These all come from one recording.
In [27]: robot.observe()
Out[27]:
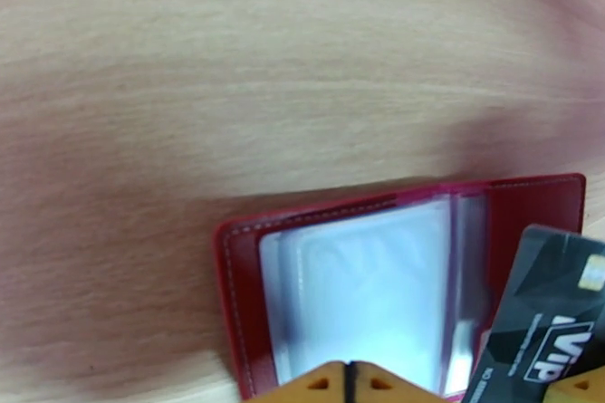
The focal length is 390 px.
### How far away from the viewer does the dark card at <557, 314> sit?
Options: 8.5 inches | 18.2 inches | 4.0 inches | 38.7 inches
4.0 inches

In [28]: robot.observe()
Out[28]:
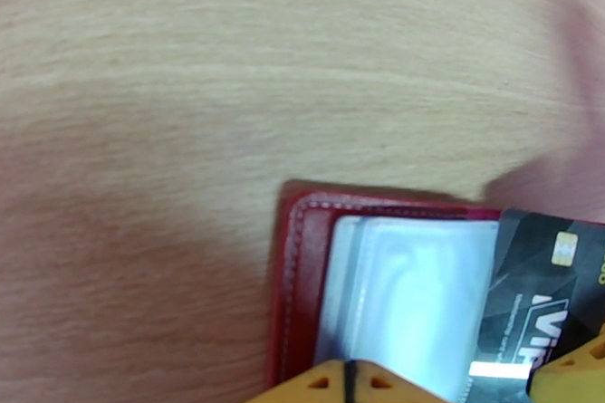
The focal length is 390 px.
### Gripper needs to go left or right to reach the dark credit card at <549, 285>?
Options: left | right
right

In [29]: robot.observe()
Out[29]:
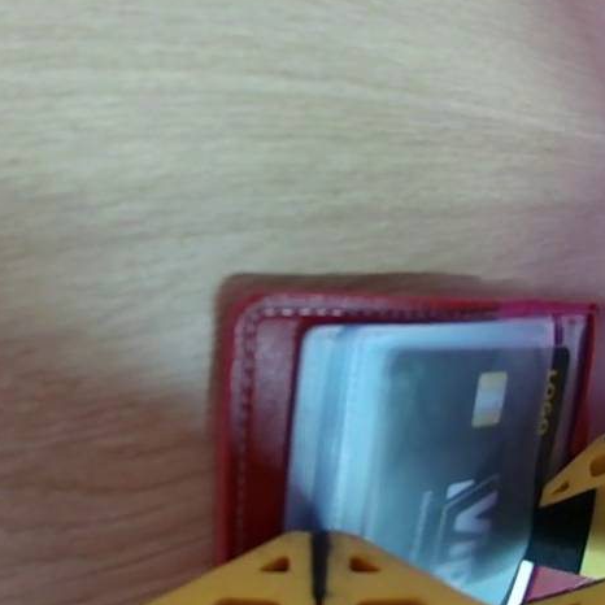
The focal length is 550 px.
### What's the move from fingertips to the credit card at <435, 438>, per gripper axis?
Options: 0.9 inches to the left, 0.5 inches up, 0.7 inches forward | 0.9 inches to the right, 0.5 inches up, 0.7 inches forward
0.9 inches to the right, 0.5 inches up, 0.7 inches forward

